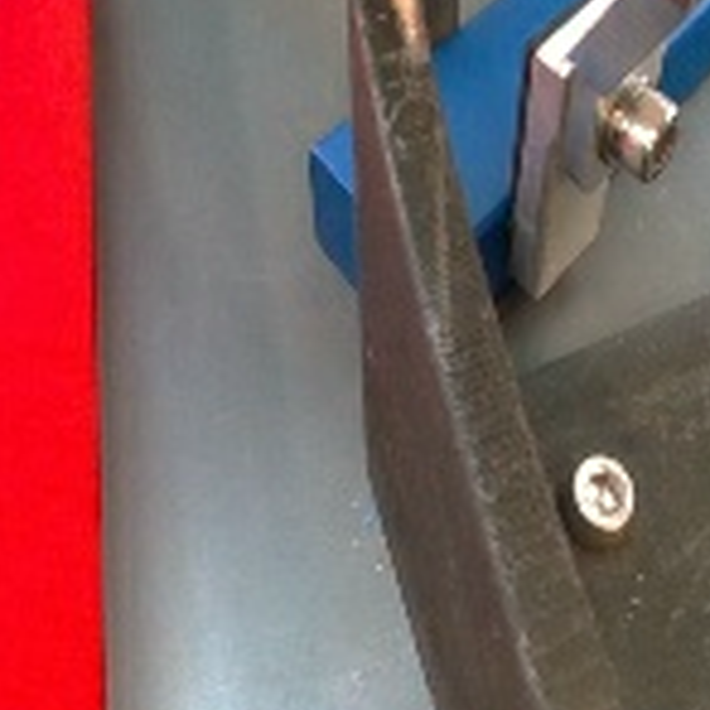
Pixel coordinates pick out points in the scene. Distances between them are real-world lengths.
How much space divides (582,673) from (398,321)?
0.03m

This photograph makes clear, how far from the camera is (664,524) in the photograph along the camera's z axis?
0.384 ft

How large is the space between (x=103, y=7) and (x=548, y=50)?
0.387ft

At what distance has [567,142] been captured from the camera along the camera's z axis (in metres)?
0.12

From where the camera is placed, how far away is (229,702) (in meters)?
0.12

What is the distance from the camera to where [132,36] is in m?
0.18

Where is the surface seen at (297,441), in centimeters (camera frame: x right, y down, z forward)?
(-1.0, 1.1, 13.4)

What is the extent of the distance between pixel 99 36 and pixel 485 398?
0.15 m

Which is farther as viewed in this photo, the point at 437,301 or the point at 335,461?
the point at 335,461

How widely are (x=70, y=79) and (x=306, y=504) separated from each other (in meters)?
0.08

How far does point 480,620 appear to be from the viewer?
0.07 metres

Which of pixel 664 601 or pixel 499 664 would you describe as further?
pixel 664 601

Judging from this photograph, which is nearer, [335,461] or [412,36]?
[412,36]

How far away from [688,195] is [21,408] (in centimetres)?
12.9

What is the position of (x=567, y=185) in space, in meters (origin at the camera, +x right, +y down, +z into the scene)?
(0.037, -0.022, 0.127)

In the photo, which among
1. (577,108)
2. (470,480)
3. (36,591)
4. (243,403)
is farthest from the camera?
(243,403)

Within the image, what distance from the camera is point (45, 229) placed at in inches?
4.76

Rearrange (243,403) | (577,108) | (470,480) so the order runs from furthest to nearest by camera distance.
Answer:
(243,403), (577,108), (470,480)

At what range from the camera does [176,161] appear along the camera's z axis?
0.16m

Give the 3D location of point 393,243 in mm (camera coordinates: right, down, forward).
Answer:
(4, -8, 74)

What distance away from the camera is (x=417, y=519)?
9.3 centimetres

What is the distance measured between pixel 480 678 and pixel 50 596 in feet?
0.18

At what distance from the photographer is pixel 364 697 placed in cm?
11.5
